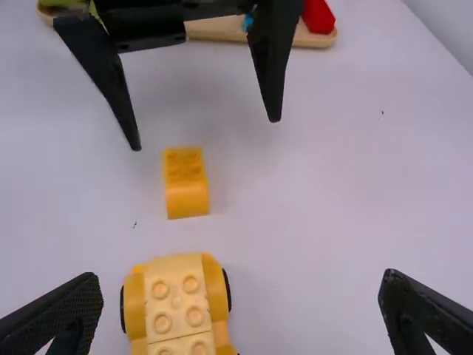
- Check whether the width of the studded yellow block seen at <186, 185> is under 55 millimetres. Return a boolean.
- True
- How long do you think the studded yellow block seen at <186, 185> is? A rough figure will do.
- 54 millimetres.
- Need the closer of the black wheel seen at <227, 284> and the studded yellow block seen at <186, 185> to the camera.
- The black wheel.
